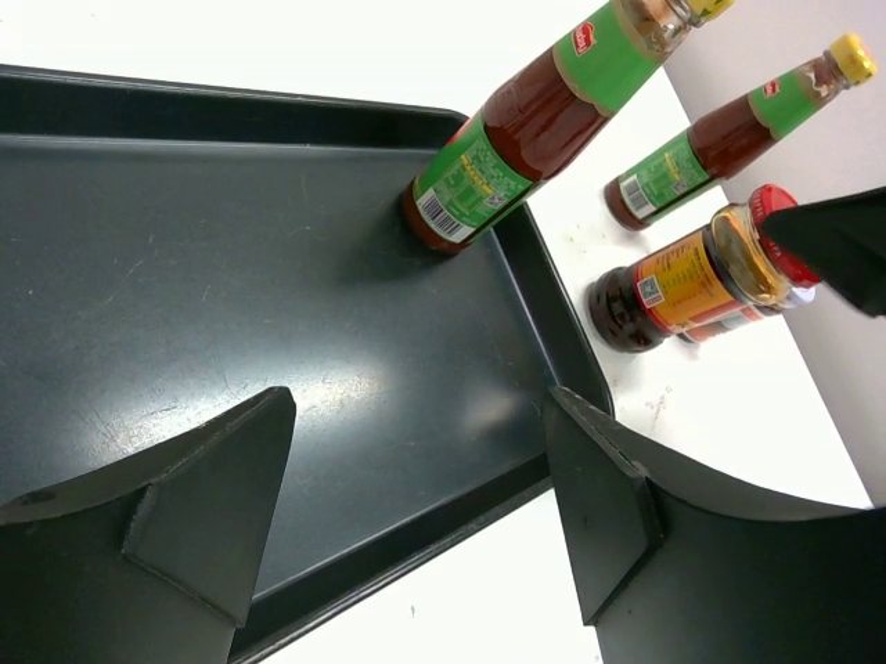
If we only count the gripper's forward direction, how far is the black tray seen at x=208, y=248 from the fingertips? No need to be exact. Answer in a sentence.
In the pointing direction, the distance still to close between the jaws and the black tray seen at x=208, y=248 is 11 centimeters.

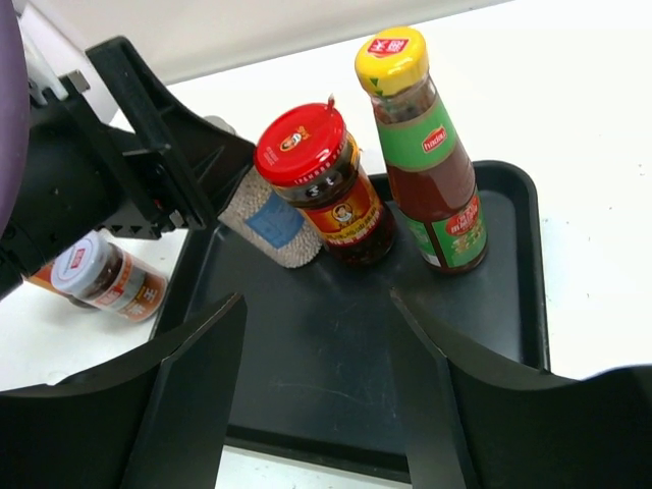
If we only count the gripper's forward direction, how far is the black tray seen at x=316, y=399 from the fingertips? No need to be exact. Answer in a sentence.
In the pointing direction, the distance still to close between the jaws and the black tray seen at x=316, y=399 is 3 centimeters.

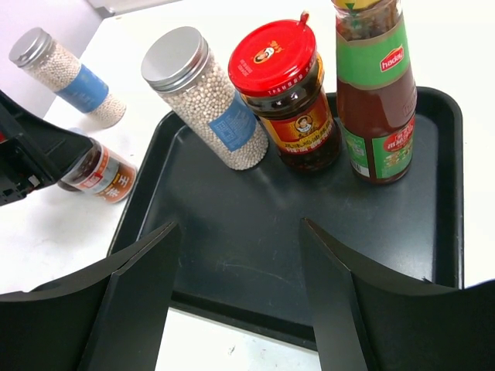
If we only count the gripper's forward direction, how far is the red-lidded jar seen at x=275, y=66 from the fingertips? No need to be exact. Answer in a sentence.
In the pointing direction, the distance still to close between the jaws and the red-lidded jar seen at x=275, y=66 is 11 centimeters.

